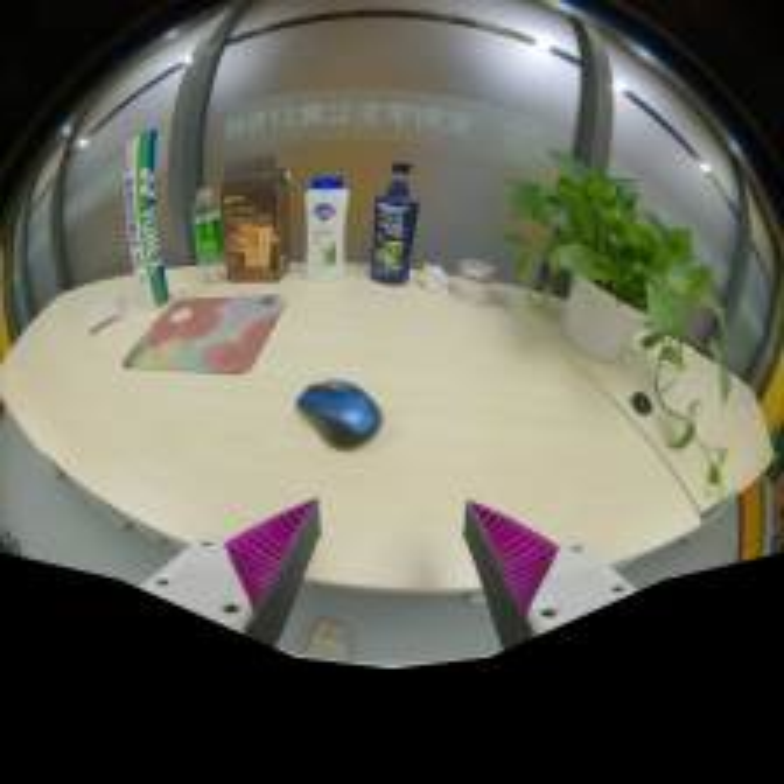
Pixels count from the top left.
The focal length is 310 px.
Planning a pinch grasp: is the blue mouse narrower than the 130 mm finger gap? yes
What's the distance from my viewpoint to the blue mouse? I'd estimate 280 mm.
